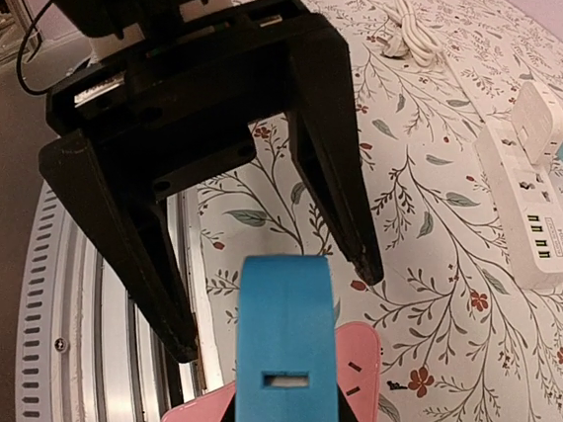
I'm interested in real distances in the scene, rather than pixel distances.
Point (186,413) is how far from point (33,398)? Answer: 13.9cm.
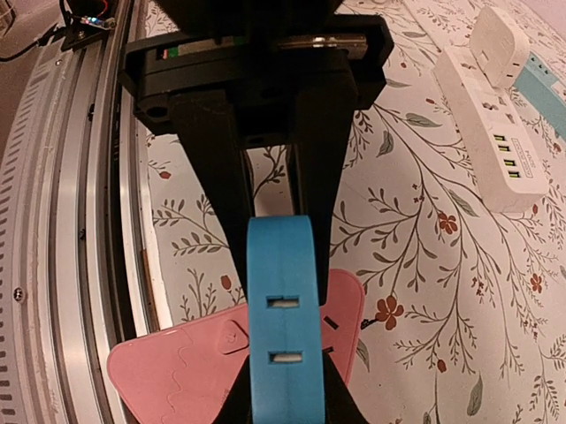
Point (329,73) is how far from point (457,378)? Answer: 17.6cm.
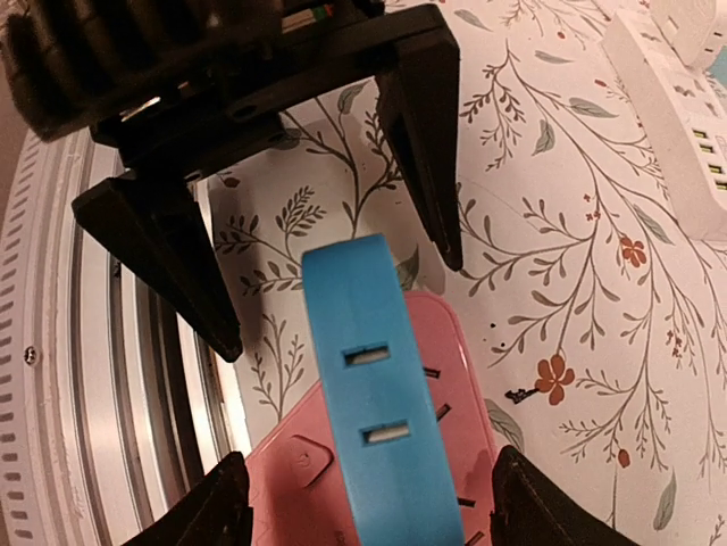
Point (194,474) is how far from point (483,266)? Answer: 14.8cm.
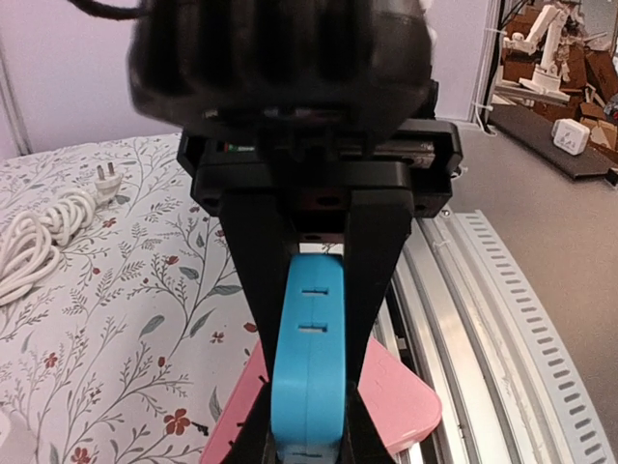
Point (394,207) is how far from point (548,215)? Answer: 38.1cm.
